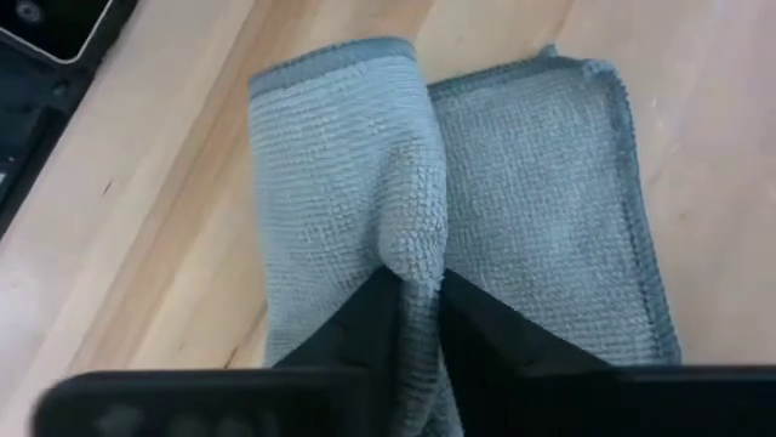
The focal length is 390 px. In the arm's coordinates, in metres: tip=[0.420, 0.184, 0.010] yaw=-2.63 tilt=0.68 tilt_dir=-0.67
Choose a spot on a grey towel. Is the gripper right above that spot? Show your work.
Grey towel: at (509, 208)
Where the gripper would land: (425, 287)
Error right in the picture ~ 0.024 m
Error up in the picture ~ 0.022 m
Picture right, in the arm's axes = (cos(yaw), sin(yaw)) = (cos(-2.63), sin(-2.63)) = (-0.872, -0.490)
Picture up, in the arm's axes = (-sin(yaw), cos(yaw)) = (0.490, -0.872)
Move = error right * picture right + error up * picture up = 0.024 * (-0.872, -0.490) + 0.022 * (0.490, -0.872) = (-0.010, -0.031) m
New position = tip + move = (0.420, 0.184) + (-0.010, -0.031) = (0.410, 0.153) m
Distance to move = sqrt((-0.010)**2 + (-0.031)**2) = 0.033 m
Lined up (within 0.02 m)? 0.033 >= 0.02, so no
